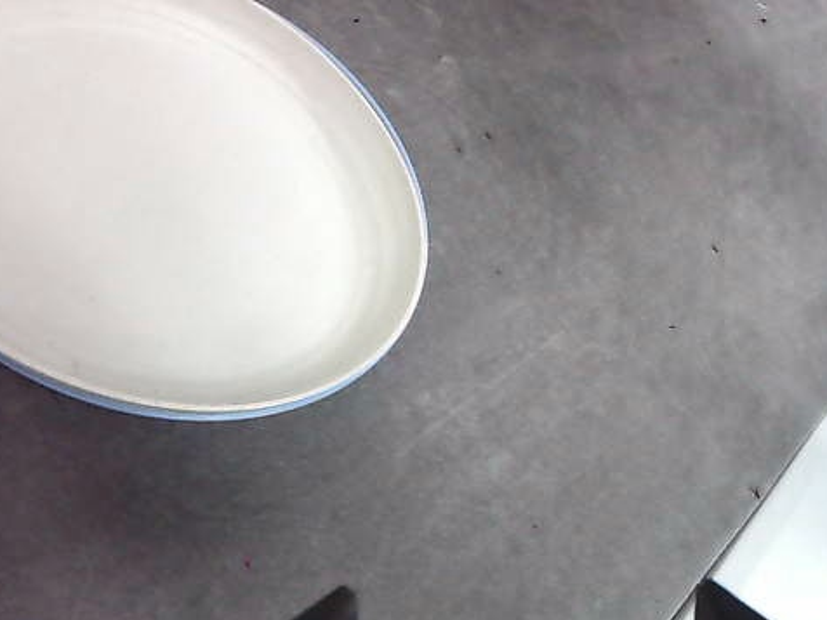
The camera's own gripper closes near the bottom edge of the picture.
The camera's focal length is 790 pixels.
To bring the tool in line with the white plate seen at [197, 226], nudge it left.
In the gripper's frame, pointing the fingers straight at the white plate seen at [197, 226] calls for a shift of 13.1 cm left and 3.2 cm up.
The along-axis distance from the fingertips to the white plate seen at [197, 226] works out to 21.3 cm.
